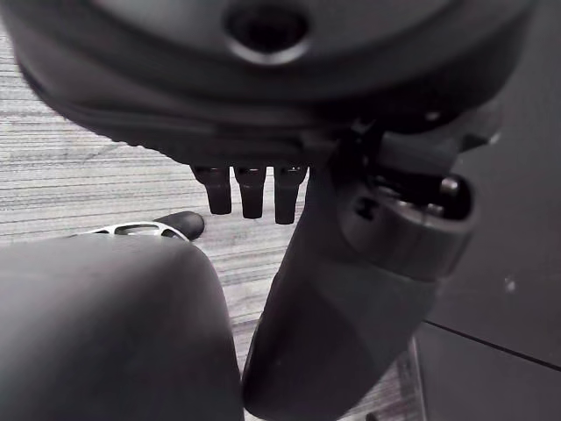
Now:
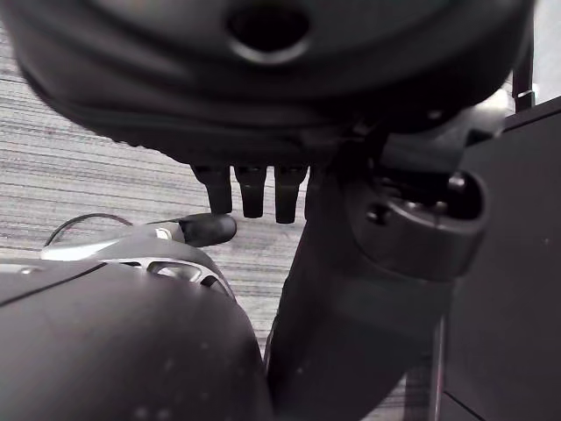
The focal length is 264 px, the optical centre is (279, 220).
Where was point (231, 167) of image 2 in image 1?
on the gripper
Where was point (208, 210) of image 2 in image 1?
on the gripper
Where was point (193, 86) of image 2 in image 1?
on the gripper
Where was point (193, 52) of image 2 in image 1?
on the gripper
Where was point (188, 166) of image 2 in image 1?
on the gripper
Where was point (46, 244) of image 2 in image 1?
hidden
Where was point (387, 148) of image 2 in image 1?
on the gripper
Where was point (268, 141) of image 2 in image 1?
on the gripper
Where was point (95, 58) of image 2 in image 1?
on the gripper
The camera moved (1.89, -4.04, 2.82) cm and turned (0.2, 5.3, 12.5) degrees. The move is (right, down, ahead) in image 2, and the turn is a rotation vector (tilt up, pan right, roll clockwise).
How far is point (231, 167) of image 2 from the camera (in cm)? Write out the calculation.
Match in image 1: it moves with the camera, so can't triangulate
Depth by eye ≈ 6.8 cm
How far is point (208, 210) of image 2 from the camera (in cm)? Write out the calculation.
Match in image 1: it moves with the camera, so can't triangulate
Depth by eye ≈ 6.1 cm
